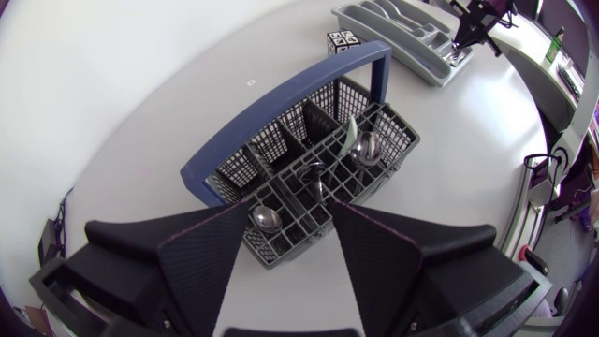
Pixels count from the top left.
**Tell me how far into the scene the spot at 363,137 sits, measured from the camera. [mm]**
Around 186 mm

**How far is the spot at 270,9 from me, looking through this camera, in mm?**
Around 641 mm

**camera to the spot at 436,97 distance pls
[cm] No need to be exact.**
Around 37 cm

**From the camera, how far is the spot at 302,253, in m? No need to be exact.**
Around 0.28 m

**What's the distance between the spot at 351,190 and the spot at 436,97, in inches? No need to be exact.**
Around 13 in

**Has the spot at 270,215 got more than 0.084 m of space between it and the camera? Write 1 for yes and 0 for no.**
1

